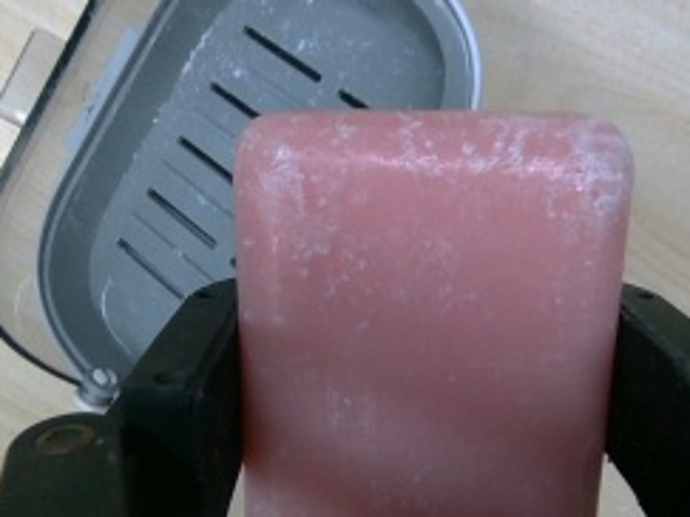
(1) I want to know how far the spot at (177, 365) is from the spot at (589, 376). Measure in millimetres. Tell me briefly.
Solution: From the spot at (177, 365) to the spot at (589, 376) it is 52 millimetres.
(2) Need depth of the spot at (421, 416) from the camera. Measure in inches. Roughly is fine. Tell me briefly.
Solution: The spot at (421, 416) sits 3 inches from the camera.
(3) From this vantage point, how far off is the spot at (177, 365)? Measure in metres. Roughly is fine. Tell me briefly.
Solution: From where the picture was taken, the spot at (177, 365) is about 0.07 metres away.
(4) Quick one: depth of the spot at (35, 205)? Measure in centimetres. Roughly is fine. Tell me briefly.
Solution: The spot at (35, 205) sits 16 centimetres from the camera.
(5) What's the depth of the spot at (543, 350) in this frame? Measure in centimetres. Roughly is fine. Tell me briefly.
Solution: The estimated depth of the spot at (543, 350) from the camera is 8 centimetres.
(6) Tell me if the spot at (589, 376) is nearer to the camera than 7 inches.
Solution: Yes.
